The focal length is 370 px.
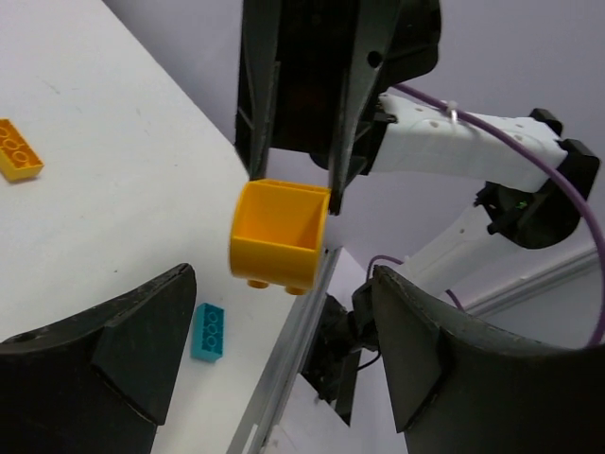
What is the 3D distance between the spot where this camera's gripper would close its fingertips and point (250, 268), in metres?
0.020

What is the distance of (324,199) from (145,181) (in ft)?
1.514

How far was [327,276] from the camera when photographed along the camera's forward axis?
2.478 feet

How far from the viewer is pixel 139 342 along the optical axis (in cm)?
9.8

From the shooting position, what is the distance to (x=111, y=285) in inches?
16.05

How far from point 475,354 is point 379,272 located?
0.234 ft

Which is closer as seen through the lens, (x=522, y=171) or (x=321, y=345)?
(x=522, y=171)

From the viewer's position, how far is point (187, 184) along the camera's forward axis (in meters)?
0.597

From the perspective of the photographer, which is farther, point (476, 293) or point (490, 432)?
point (476, 293)

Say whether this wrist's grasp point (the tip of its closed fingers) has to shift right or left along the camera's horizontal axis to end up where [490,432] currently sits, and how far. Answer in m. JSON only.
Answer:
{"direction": "right", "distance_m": 0.039}

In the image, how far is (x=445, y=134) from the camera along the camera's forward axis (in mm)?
333

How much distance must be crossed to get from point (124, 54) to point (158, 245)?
40.4 centimetres

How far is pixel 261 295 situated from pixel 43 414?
0.524m

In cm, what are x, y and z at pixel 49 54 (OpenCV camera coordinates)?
(-35.4, -25.4, 52.9)

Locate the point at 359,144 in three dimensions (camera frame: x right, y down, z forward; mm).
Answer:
(38, -51, 221)

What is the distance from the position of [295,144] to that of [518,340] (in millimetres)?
182

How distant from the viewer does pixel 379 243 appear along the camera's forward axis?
0.854 metres

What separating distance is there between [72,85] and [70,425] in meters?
0.589

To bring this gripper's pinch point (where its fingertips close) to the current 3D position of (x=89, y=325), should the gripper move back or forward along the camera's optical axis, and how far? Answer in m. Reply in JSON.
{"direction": "back", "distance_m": 0.066}

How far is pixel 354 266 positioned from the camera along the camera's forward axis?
880 millimetres

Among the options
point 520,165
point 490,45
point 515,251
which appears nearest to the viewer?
point 520,165

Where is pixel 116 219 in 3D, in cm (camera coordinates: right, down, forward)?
(-22.3, -1.3, 46.1)

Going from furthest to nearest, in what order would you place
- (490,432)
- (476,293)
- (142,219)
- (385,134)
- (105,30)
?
(476,293), (105,30), (142,219), (385,134), (490,432)

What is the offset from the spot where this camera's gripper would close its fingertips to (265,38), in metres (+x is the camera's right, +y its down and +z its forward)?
(-0.010, -0.111, 0.032)

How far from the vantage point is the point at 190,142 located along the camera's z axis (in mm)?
665

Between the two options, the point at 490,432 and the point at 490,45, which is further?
the point at 490,45

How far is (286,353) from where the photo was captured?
552 millimetres
